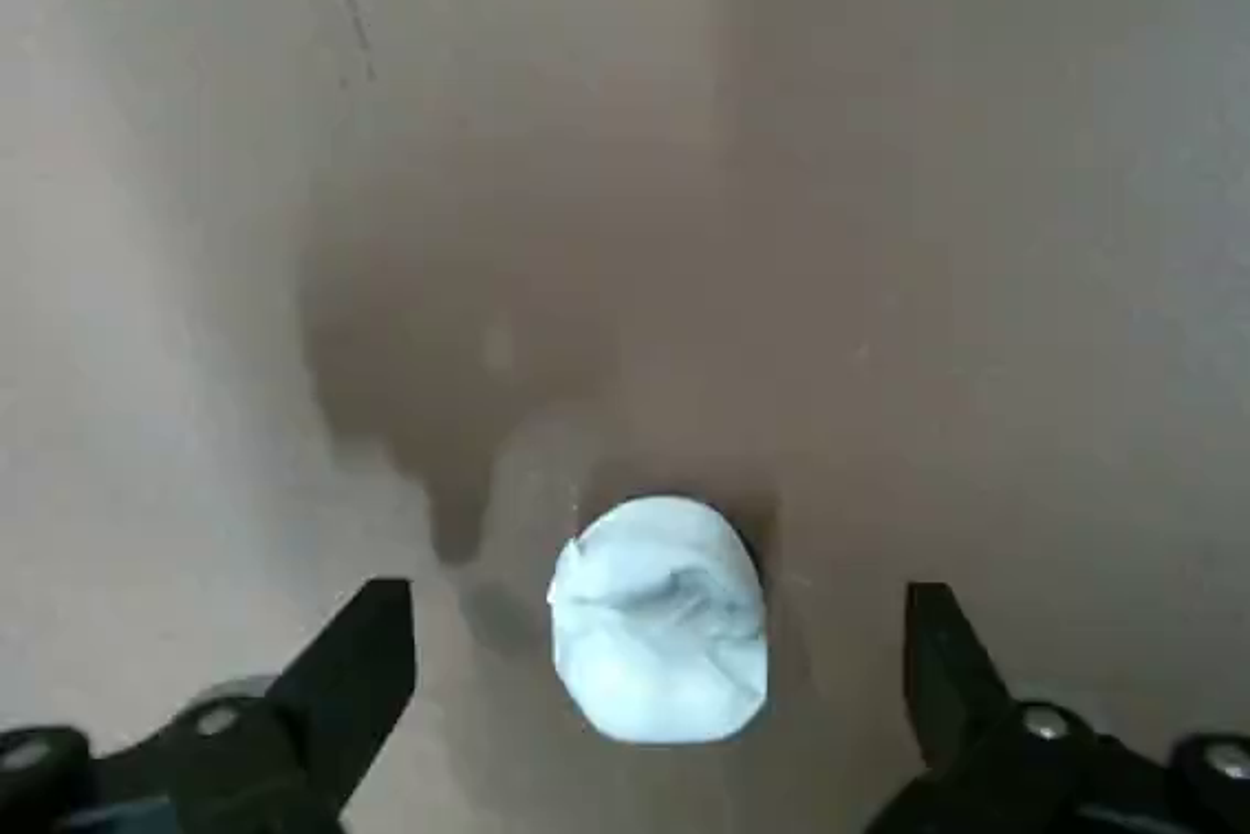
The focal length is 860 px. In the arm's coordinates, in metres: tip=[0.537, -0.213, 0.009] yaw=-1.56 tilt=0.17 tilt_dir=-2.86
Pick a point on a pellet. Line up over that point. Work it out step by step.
Pellet: pixel (655, 651)
Going straight down, the gripper lands at: (664, 598)
Offset right in the image ~ -0.001 m
Offset up in the image ~ -0.004 m
Image right, in the arm's axes = (cos(yaw), sin(yaw)) = (cos(-1.56), sin(-1.56)) = (0.011, -1.000)
Image up, in the arm's axes = (-sin(yaw), cos(yaw)) = (1.000, 0.011)
Move = offset right * image right + offset up * image up = -0.001 * (0.011, -1.000) + (-0.004) * (1.000, 0.011) = (-0.004, 0.001) m
New position = tip + move = (0.537, -0.213) + (-0.004, 0.001) = (0.533, -0.212) m
Length of the move = sqrt((-0.004)**2 + 0.001**2) = 0.004 m
Lined up already (within 0.02 m)? 0.004 < 0.02, so yes
